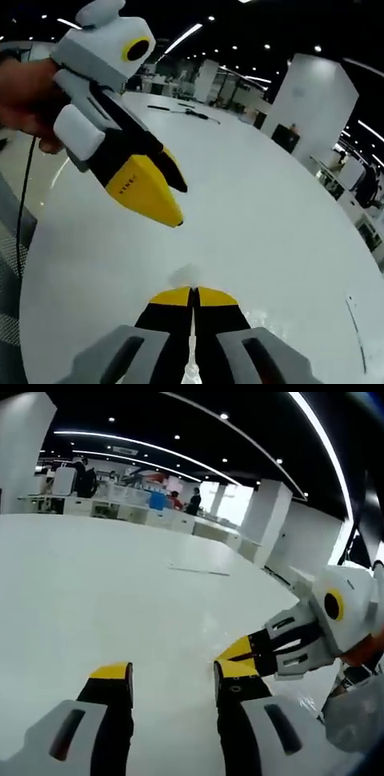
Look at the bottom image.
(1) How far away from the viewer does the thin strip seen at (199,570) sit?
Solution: Around 0.618 meters.
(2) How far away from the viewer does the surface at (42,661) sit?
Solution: Around 0.136 meters.
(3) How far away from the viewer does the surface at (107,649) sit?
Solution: Around 0.208 meters.
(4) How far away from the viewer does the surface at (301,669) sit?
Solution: Around 0.121 meters.
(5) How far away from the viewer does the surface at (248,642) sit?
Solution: Around 0.166 meters.
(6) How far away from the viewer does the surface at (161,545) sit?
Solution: Around 0.738 meters.
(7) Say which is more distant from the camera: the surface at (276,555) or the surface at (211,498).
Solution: The surface at (211,498), I'd say.
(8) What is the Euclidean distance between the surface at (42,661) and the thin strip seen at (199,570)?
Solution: approx 0.549 meters
